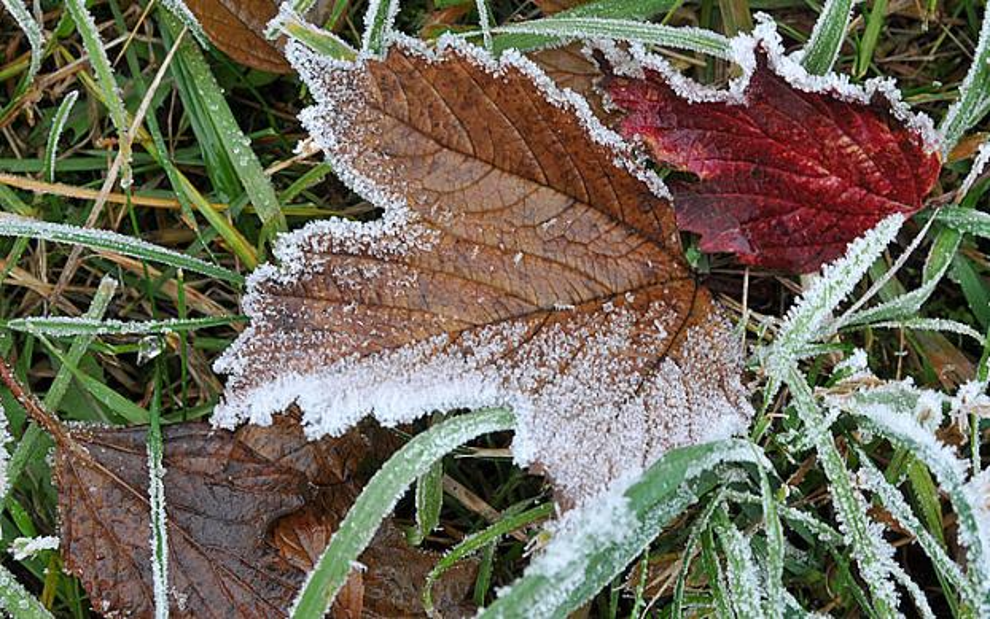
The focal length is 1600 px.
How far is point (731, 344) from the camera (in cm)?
21.3
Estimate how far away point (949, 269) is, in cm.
22.7
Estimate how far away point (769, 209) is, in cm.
21.2
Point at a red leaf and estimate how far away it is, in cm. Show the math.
Position in the image: (780, 164)
Edges: (624, 132), (927, 193)
Size in the image = √((927 - 624)² + (193 - 132)²) = 309 px
Actual size ≈ 4.1 cm
Depth = focal length × actual size / size in the image = 1600 × 4.1 / 309 = 21.2 cm
